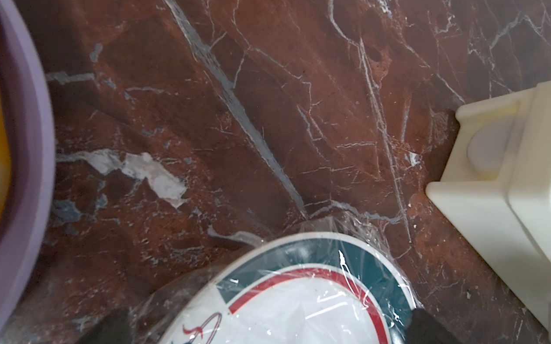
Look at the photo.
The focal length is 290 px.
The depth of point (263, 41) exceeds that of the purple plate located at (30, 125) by 0.072 m.
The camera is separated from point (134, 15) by 0.132 m.
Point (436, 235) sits 0.236 m from the camera.
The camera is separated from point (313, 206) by 0.179 m.
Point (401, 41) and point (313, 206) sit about 0.139 m from each other.
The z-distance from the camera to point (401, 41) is 0.221 m.
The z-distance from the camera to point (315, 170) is 0.180 m.
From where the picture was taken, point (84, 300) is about 0.121 m away.
